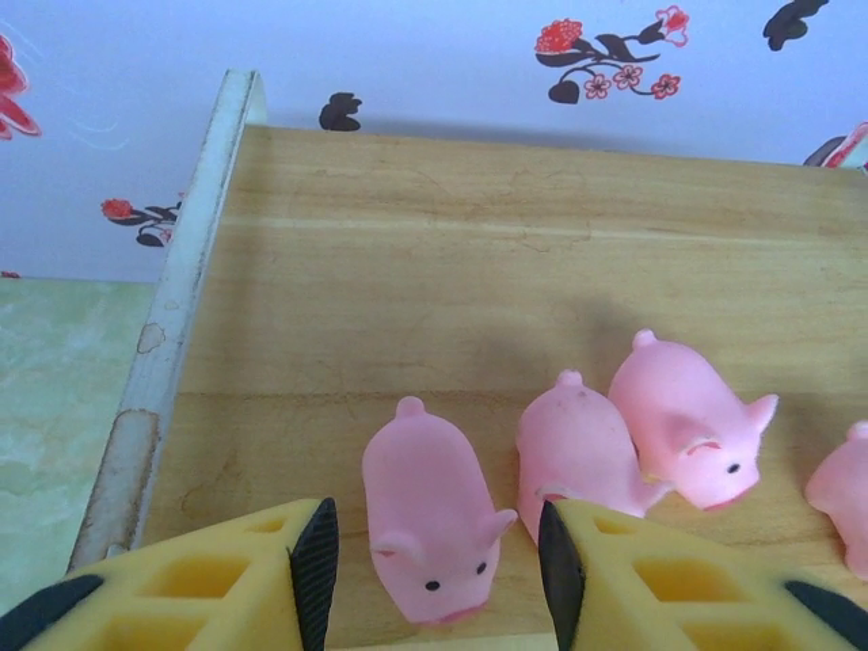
gripper opening for the pink pig toy seen at 436,525 - 31 mm.
the pink pig toy seen at 436,525 actual length - 45 mm.
the small rounded pink plastic pig seen at 836,491 distance to camera - 145 mm.
